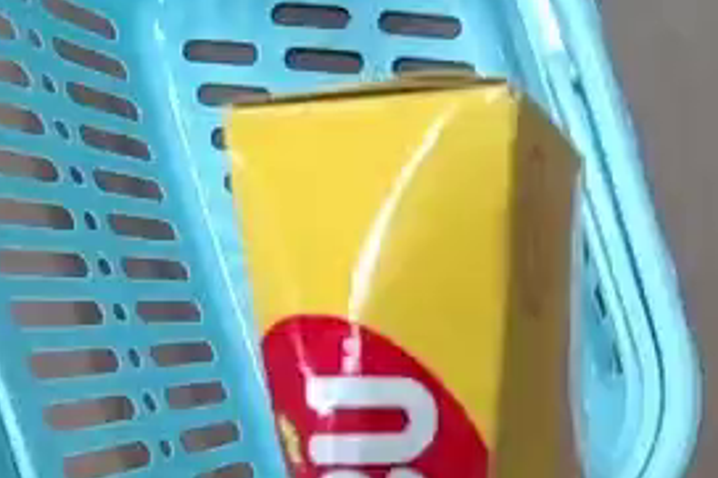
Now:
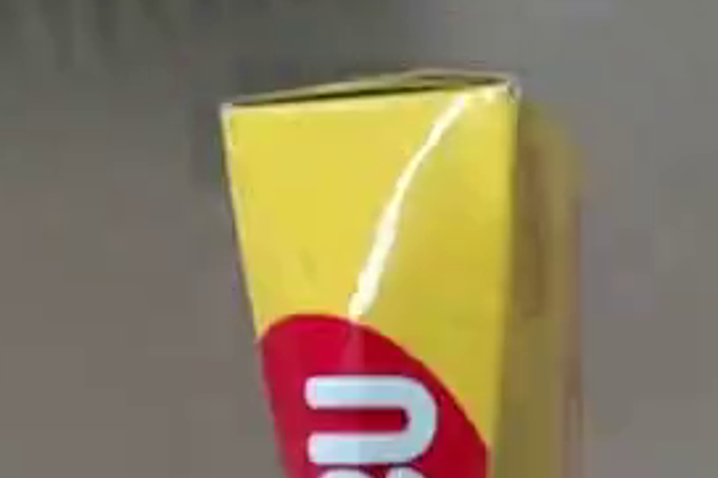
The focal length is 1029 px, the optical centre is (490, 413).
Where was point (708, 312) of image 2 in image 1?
out of view
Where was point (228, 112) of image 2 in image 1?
moved
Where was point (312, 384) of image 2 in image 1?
moved
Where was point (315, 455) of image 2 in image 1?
moved
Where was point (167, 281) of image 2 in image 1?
out of view
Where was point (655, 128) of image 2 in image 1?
out of view
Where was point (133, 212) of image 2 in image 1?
out of view
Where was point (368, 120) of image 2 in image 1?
moved
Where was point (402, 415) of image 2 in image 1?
moved
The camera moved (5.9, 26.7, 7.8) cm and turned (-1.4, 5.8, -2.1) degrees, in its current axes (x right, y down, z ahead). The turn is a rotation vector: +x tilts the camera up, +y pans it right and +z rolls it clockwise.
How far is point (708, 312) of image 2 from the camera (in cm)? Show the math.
Same point in image 1: out of view, so can't triangulate
Depth by eye: about 40.9 cm
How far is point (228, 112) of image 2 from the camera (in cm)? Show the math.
Same point in image 1: it moved, so can't triangulate
Depth by eye: about 11.0 cm
